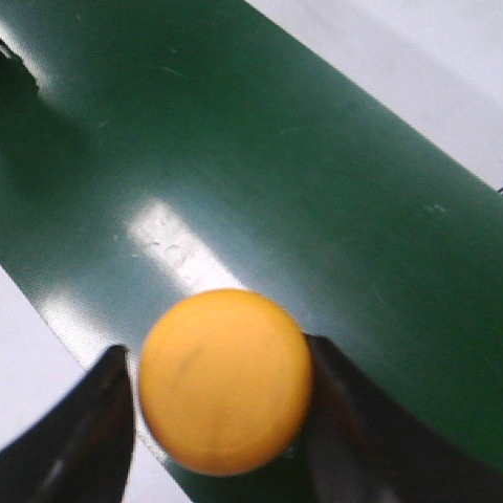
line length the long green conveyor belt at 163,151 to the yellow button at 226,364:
12.2 cm
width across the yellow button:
3.4 cm
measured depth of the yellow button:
10.1 cm
